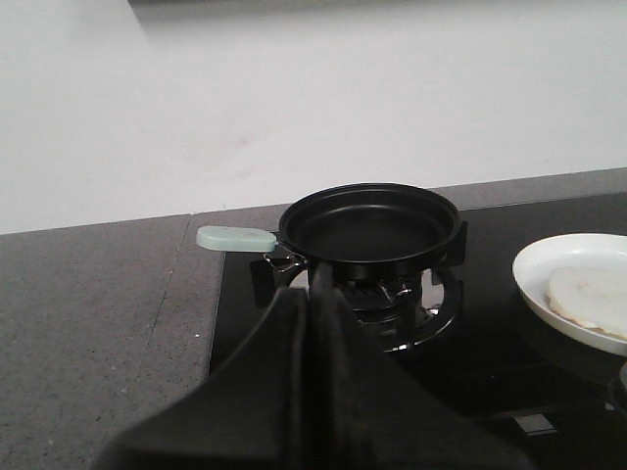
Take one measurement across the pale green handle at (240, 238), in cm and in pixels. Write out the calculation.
Physical size ~ 5.1 cm
Edge pixels: (196, 237), (275, 240)
Size in the image = sqrt((275 - 196)**2 + (240 - 237)**2) = 79 px
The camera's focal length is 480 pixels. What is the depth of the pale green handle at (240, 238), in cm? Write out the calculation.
Depth = focal length * physical size / size in the image = 480 * 5.1 / 79 = 31.0 cm
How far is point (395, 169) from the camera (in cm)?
72.2
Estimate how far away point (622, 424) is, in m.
0.321
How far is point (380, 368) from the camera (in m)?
0.081
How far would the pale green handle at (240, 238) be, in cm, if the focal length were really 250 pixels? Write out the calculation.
Depth = focal length * physical size / size in the image = 250 * 5.1 / 79 = 16.1 cm
